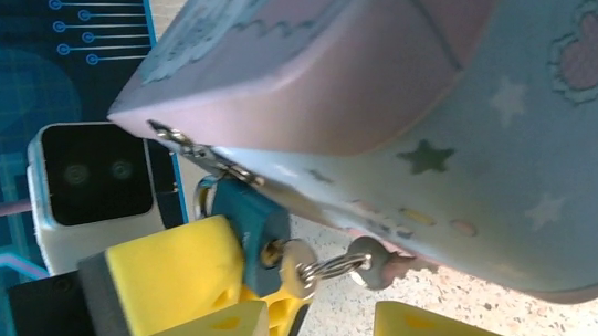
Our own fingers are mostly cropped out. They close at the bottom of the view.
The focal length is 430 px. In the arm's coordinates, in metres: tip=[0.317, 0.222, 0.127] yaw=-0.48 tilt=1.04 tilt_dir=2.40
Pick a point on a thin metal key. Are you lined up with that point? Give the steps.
Thin metal key: pixel (385, 266)
Spot straight below the gripper: (384, 298)
Error right in the picture ≈ -0.001 m
Error up in the picture ≈ 0.008 m
Picture right, in the arm's axes = (cos(yaw), sin(yaw)) = (cos(-0.48), sin(-0.48)) = (0.887, -0.462)
Picture up, in the arm's axes = (-sin(yaw), cos(yaw)) = (0.462, 0.887)
Move = error right × picture right + error up × picture up = -0.001 × (0.887, -0.462) + 0.008 × (0.462, 0.887) = (0.003, 0.008) m
Target = tip + move = (0.317, 0.222) + (0.003, 0.008) = (0.320, 0.230) m
Length of the move = √(0.003² + 0.008²) = 0.009 m
Lined up (within 0.02 m)? 0.009 < 0.02, so yes
